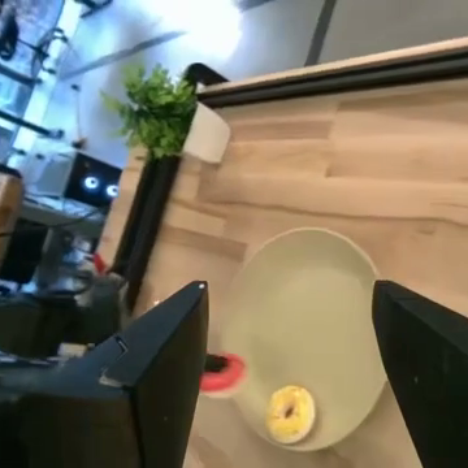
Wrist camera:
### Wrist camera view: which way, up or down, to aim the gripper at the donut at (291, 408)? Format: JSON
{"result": "down"}

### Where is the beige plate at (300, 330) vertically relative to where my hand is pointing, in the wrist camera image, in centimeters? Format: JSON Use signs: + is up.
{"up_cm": -18.2}

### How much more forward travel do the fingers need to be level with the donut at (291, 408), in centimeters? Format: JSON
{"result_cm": 20.9}

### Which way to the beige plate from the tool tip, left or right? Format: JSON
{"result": "right"}

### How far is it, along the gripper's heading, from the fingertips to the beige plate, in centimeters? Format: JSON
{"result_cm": 26.2}

